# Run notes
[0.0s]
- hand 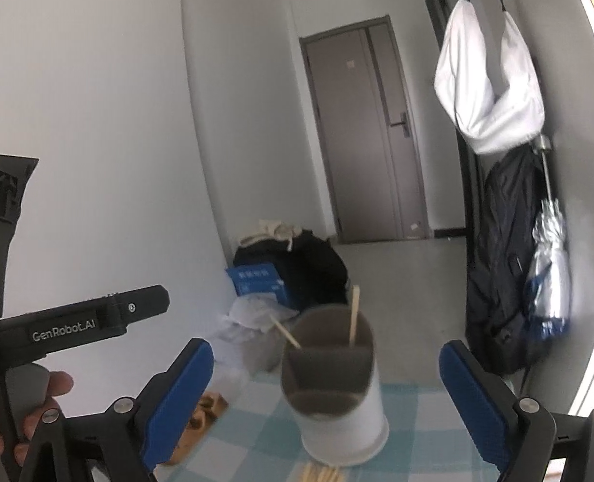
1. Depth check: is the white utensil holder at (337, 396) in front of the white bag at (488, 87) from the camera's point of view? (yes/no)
Yes.
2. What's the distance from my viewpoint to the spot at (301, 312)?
1.57 m.
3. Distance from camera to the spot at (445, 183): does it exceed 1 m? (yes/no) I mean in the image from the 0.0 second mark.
Yes.
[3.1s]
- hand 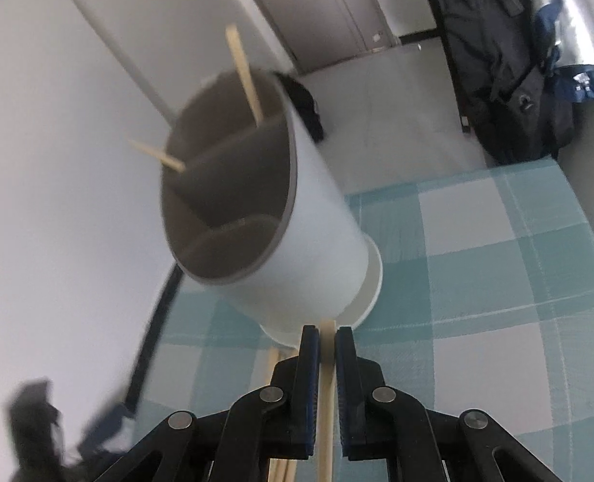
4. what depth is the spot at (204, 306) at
0.32 m.
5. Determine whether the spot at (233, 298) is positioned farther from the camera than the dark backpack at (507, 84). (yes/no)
No.
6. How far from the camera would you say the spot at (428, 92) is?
1.19 m.
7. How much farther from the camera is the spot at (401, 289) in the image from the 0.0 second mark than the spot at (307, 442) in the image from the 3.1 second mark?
1.55 m.
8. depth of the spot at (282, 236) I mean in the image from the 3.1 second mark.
0.15 m.
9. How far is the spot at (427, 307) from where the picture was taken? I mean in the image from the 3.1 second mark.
0.20 m.
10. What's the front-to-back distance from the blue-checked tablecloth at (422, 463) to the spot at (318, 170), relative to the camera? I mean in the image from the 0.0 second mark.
2.35 m.
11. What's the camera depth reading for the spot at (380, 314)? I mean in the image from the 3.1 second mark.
0.21 m.
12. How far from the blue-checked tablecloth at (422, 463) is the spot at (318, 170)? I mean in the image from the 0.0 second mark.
2.52 m.
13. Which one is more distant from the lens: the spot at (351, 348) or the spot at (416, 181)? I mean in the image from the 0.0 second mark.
The spot at (416, 181).
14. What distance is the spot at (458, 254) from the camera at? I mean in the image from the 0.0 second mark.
1.90 m.
